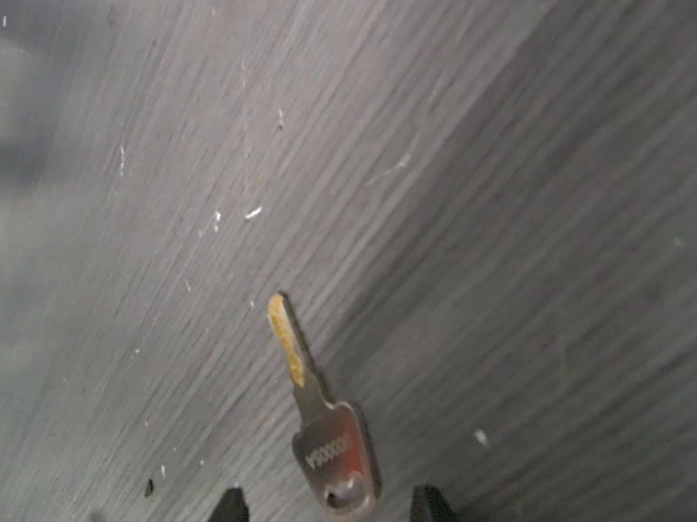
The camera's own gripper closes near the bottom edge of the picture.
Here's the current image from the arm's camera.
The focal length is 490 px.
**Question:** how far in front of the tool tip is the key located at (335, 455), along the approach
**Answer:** The key located at (335, 455): 0.7 in.

